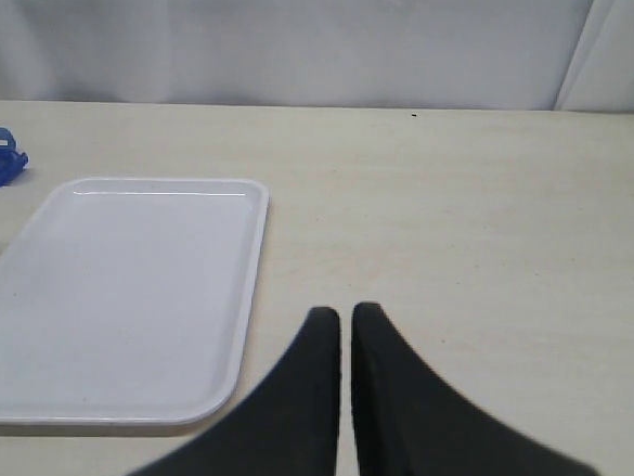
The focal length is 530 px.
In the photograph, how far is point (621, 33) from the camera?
61.2 centimetres

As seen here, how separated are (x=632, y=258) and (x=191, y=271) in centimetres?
35.4

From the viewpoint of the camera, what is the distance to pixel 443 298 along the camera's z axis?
0.393m

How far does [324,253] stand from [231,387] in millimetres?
151

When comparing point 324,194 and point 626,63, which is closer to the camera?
point 324,194

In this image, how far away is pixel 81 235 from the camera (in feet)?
1.458

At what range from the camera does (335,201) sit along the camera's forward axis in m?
0.497

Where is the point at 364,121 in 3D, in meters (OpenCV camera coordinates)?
(0.058, -0.141, 0.643)

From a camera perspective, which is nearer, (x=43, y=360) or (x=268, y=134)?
(x=43, y=360)

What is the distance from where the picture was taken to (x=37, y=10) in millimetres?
625

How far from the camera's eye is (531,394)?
1.072 ft

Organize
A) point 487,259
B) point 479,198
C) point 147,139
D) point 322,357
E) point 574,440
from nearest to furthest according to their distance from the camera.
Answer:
point 322,357
point 574,440
point 487,259
point 479,198
point 147,139

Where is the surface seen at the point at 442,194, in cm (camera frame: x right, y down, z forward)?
(12.1, -4.2, 51.0)

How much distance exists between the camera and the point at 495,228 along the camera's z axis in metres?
0.465

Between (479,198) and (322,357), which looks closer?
(322,357)

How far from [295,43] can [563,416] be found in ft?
1.625

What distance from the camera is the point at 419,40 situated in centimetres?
63.1

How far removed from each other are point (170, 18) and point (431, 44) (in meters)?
0.310

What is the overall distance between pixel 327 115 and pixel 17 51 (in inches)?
15.10

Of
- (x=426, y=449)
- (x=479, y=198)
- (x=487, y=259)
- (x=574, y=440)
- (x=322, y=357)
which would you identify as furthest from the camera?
(x=479, y=198)

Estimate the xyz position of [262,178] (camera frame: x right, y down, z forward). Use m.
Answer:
(-0.054, -0.059, 0.530)

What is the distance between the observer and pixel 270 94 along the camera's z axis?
26.52 inches

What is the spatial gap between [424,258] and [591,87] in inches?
15.29
